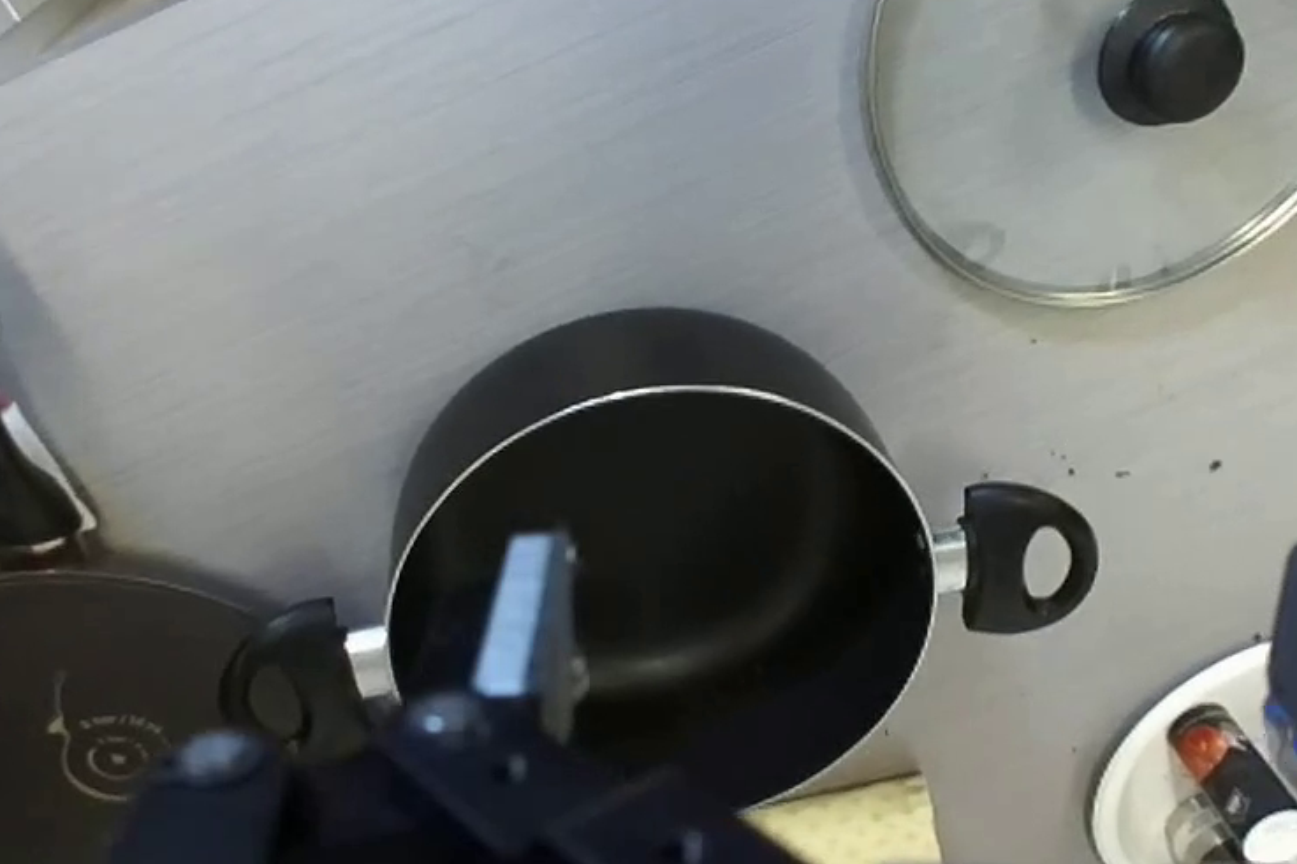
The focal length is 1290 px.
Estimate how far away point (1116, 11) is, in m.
0.570
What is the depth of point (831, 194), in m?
0.597
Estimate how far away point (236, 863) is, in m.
0.095
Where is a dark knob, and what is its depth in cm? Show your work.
Position in the image: (1171, 62)
Endpoints: (1100, 54), (1243, 54)
Span in the image = 1243 - 1100 = 143 px
Physical span ≈ 5.9 cm
Depth = focal length * physical span / span in the image = 1290 * 5.9 / 143 = 53.2 cm
